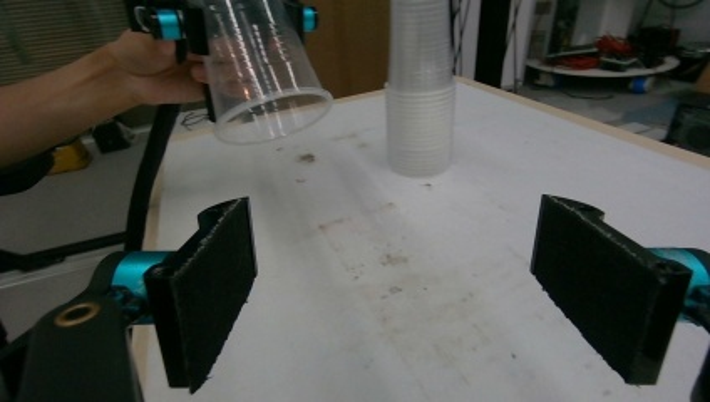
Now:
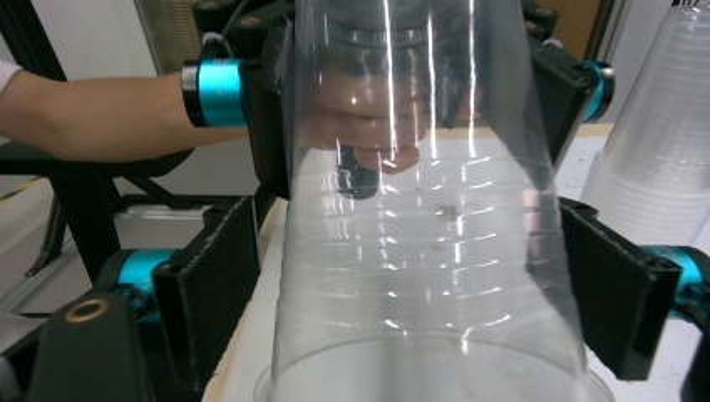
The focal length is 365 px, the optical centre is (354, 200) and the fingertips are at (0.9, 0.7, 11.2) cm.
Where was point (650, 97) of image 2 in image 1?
[401, 37]
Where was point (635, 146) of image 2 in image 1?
[401, 70]
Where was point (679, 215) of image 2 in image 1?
[440, 105]
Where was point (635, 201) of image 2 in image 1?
[414, 104]
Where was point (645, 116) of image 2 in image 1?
[401, 48]
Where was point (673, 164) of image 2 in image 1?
[424, 75]
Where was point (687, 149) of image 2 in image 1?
[427, 64]
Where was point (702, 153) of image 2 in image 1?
[436, 64]
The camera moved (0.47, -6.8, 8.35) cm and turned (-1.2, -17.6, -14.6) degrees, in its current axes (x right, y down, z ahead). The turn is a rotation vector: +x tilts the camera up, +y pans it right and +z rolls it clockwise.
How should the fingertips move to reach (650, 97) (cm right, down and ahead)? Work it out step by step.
Match in image 1: (401, 37)
Lens distortion: small
With the camera's turn undone = (401, 37) rotated by (1.2, 17.6, 14.6) degrees = (572, 43)
Disparity in x = 572 - 650 = -78 px
Pixels from centre = 572 - 354 = 218 px
Depth = (focal length × move right - pixels from centre × move ahead) / disparity = (365 × 0.47 - 218 × 8.35) / (-78) = (171.55 - 1820.3) / (-78) = -1648.75 / (-78) = 21.1 cm
Right of the camera ≈ 17.3 cm
Down from the camera ≈ -6.0 cm
From the fingertips = (right, down, depth) - fingertips = (17.3, -6.0, 21.1) - (0.9, 0.7, 11.2) = (16.4, -6.7, 9.9) cm
If I closed now, would that point be between the fingertips? no
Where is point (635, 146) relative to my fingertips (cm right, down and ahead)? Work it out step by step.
Match in image 1: (401, 70)
Lens distortion: small
With the camera's turn undone = (401, 70) rotated by (1.2, 17.6, 14.6) degrees = (561, 80)
Disparity in x = 561 - 635 = -74 px
Pixels from centre = 561 - 354 = 207 px
Depth = (focal length × move right - pixels from centre × move ahead) / disparity = (365 × 0.47 - 207 × 8.35) / (-74) = (171.55 - 1728.45) / (-74) = -1556.9 / (-74) = 21.0 cm
Right of the camera ≈ 16.3 cm
Down from the camera ≈ -3.2 cm
From the fingertips = (right, down, depth) - fingertips = (16.3, -3.2, 21.0) - (0.9, 0.7, 11.2) = (15.4, -3.9, 9.8) cm
If I closed now, would that point be between the fingertips? no
